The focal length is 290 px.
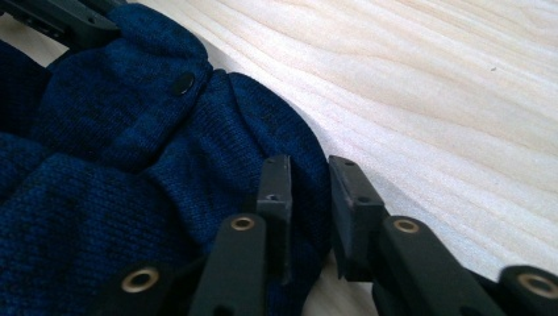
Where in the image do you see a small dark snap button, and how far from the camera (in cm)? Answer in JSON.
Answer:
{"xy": [183, 83], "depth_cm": 11.2}

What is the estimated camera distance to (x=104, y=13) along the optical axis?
0.152 meters

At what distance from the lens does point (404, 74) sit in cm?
12.9

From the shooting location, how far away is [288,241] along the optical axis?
0.071m

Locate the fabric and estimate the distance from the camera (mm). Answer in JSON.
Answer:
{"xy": [99, 198], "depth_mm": 81}

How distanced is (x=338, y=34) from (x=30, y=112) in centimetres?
14.2

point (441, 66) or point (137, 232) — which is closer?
point (137, 232)

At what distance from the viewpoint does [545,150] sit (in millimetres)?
108

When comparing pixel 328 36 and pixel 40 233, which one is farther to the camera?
pixel 328 36

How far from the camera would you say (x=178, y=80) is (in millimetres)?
114

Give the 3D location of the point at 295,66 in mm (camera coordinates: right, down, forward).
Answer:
(8, -45, 140)

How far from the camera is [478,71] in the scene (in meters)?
0.123

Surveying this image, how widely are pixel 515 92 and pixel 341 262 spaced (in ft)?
0.348

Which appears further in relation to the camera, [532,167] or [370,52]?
[370,52]

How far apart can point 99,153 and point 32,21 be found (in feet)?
0.287

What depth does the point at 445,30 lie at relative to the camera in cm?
13.3

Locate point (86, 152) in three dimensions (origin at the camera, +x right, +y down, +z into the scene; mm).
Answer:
(-68, -2, 101)

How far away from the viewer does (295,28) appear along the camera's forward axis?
0.487 ft

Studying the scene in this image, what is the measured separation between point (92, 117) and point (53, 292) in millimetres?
62
